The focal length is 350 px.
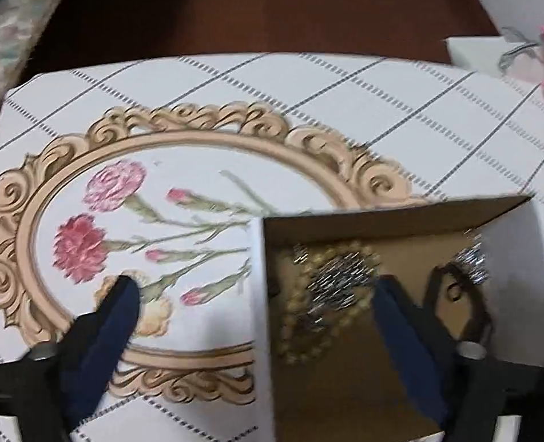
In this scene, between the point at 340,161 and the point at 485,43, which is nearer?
the point at 340,161

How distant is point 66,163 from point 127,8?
85.9 centimetres

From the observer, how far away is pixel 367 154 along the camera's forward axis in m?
0.25

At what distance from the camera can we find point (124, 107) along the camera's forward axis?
248 millimetres

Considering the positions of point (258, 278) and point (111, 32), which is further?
point (111, 32)

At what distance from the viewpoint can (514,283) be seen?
0.634 ft

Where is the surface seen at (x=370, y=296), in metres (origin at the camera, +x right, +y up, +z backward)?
(0.064, -0.050, -0.218)

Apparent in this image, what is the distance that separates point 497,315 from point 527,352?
4.1 centimetres

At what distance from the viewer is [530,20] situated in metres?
0.64

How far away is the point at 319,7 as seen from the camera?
861mm

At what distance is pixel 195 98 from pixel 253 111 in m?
0.05

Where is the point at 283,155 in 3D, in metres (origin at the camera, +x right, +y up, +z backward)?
(0.008, 0.046, -0.245)

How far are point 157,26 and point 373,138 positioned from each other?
81.8cm

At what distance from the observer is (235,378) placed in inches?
8.03

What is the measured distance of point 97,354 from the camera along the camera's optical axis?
76 mm

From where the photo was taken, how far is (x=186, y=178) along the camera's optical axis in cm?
23.6

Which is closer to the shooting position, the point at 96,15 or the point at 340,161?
the point at 340,161

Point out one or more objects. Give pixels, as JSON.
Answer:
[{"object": "yellow beaded bracelet", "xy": [309, 338]}]
